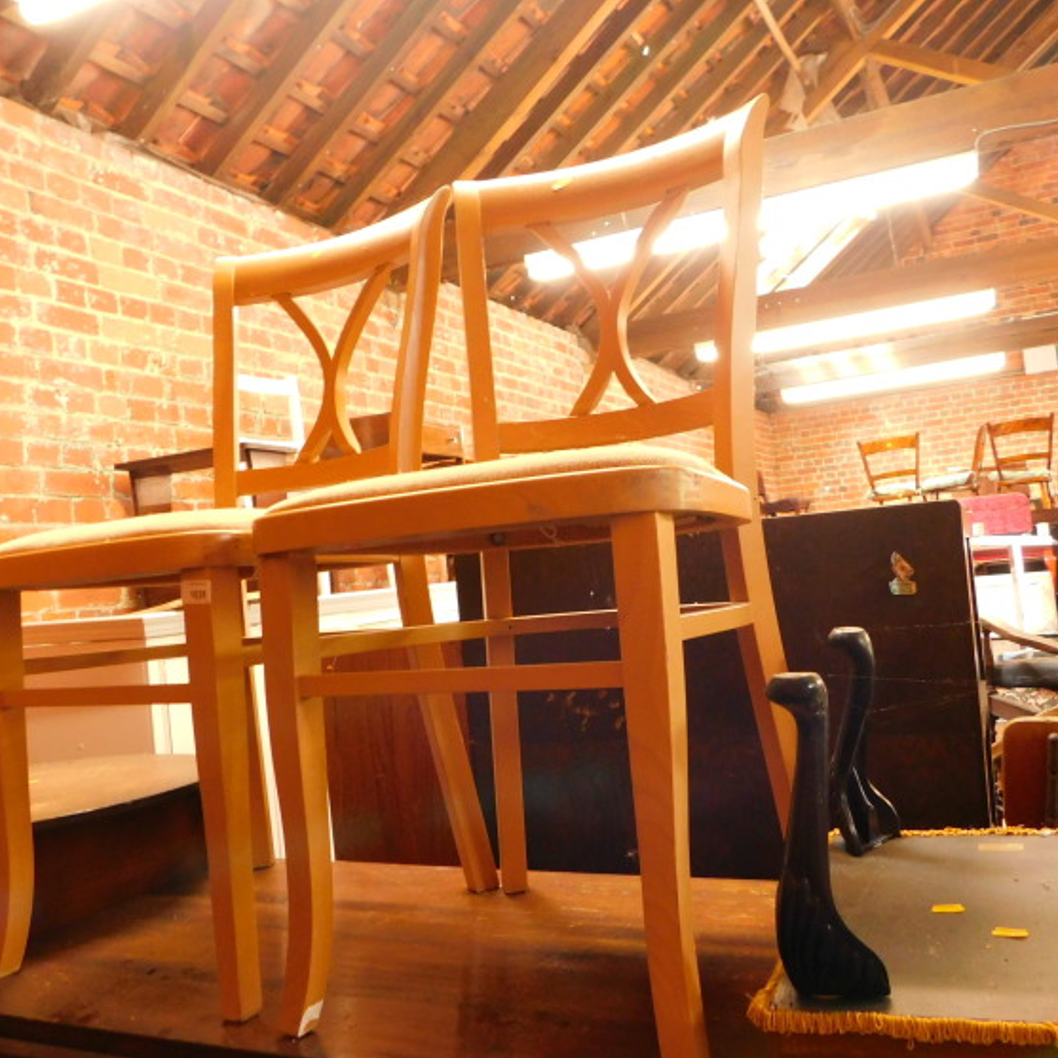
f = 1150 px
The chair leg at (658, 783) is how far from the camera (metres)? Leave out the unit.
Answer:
0.858
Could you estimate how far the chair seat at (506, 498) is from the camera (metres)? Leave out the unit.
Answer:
0.892
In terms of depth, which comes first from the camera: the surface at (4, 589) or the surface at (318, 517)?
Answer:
surface at (318, 517)
